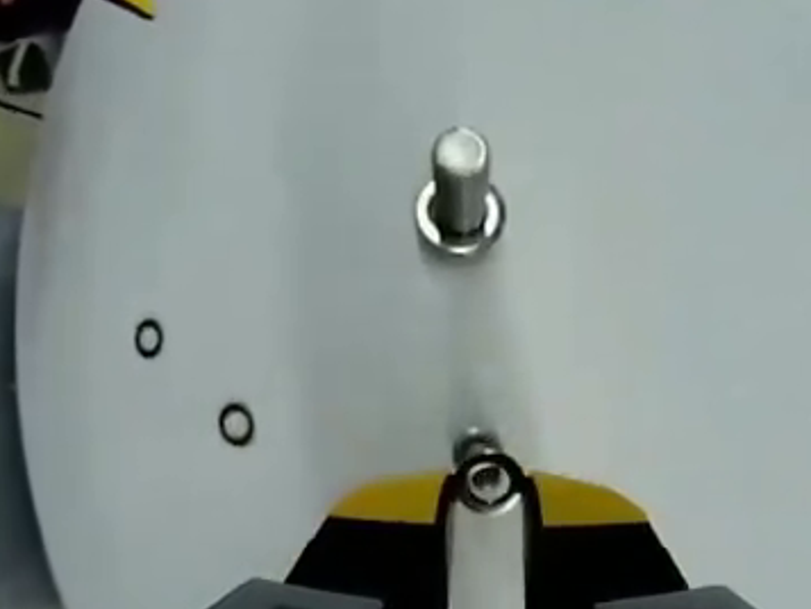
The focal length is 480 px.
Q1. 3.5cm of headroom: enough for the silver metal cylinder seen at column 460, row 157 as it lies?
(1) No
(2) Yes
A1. 1

